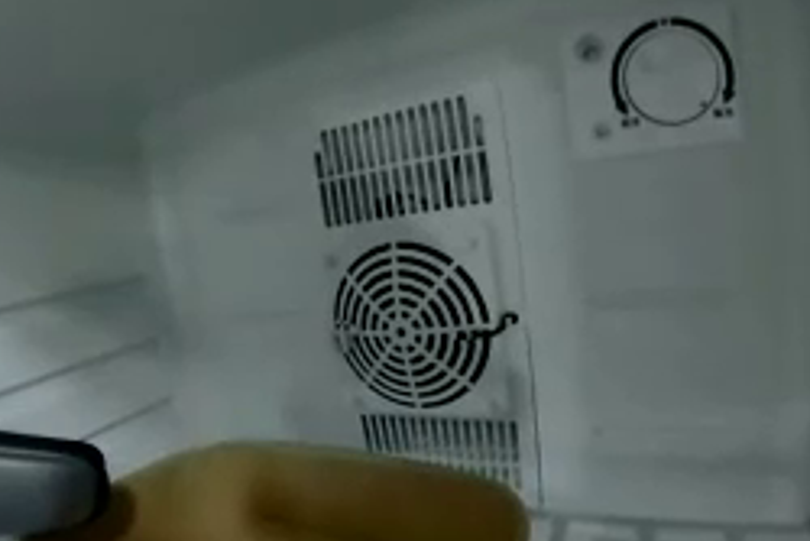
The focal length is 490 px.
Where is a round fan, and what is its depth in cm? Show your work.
Pixel: (419, 319)
Endpoints: (349, 262), (475, 388)
Size in pixels = √((475 - 349)² + (388 - 262)²) = 178 px
True size ≈ 8.4 cm
Distance from the camera = focal length · true size / size in pixels = 490 · 8.4 / 178 = 23.1 cm
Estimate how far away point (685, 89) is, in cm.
15.9
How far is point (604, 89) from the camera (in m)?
0.17
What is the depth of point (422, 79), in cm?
20.2
